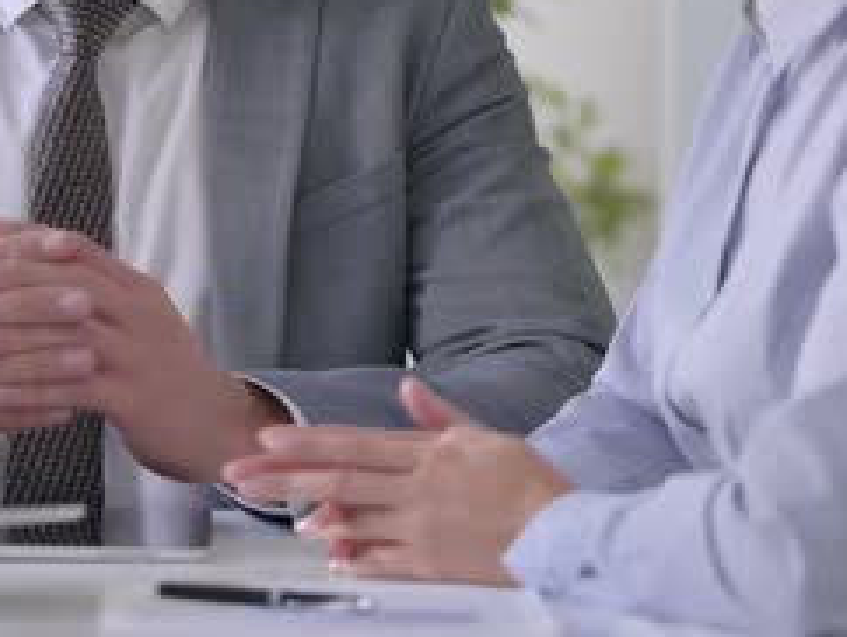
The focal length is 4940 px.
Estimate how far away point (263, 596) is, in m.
2.231
